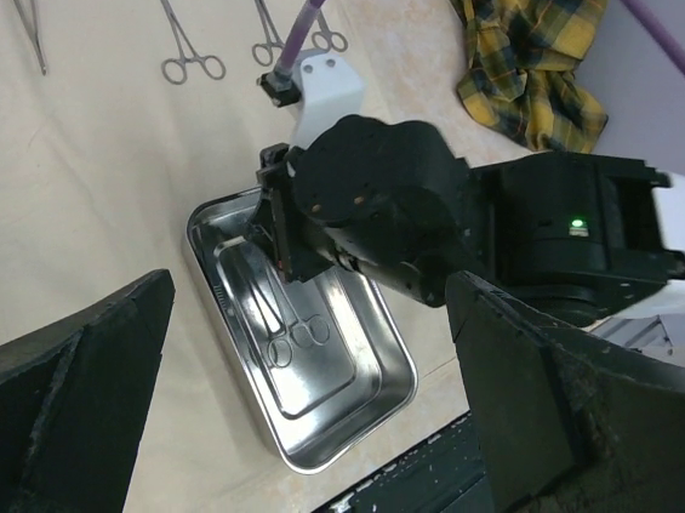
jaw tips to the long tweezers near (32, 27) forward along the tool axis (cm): 32.0
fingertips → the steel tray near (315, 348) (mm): 324
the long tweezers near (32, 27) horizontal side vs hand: left
